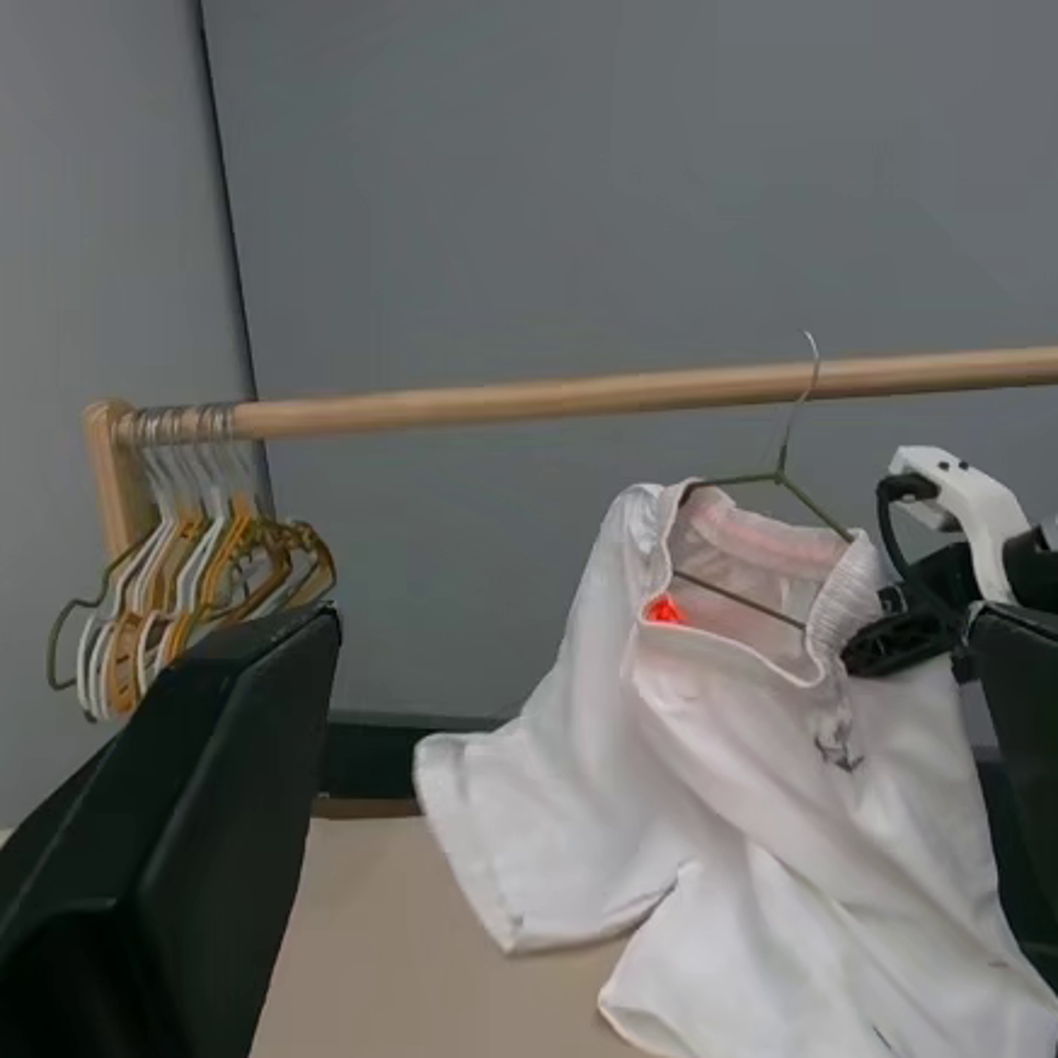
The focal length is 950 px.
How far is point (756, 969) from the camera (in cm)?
48.2
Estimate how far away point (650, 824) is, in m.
0.565
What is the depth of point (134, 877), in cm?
6.1
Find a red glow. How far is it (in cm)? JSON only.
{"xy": [659, 608], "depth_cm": 55.0}
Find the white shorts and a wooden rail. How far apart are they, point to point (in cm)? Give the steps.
White shorts: pixel (756, 826), depth ≈ 52.3 cm
Wooden rail: pixel (589, 391), depth ≈ 64.7 cm
Difference across the image ≈ 28.0 cm
Depth difference = 64.7 − 52.3 = 12.4 cm
Total distance = √(difference across the image² + depth difference²) = √(28.0² + 12.4²) = 30.6 cm
